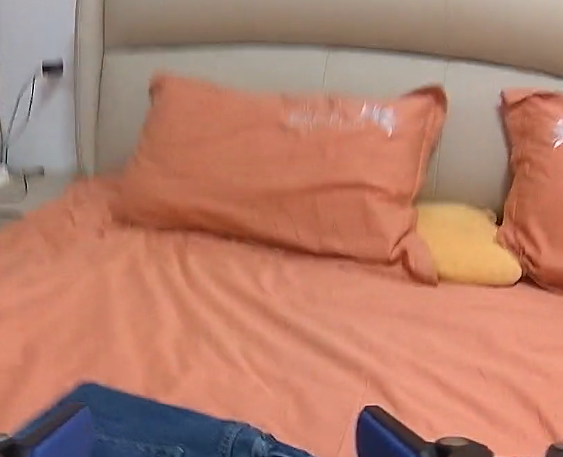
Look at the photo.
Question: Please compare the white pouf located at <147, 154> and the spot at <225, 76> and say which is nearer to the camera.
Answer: Not in this picture

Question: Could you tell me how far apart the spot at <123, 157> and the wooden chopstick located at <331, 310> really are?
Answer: Not found

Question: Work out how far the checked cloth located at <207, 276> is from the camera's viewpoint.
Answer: Not in view

